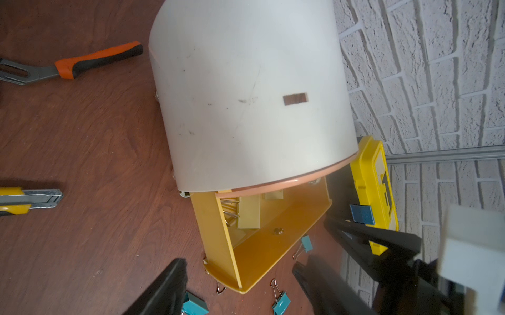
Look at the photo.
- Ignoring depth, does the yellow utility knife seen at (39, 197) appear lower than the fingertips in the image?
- no
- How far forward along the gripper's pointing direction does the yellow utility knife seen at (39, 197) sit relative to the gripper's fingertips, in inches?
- 3.9 inches
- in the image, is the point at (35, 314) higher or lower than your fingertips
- lower
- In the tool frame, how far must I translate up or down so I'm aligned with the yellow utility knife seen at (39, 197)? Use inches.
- down: 1.4 inches
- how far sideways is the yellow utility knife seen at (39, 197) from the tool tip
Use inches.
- left: 9.4 inches
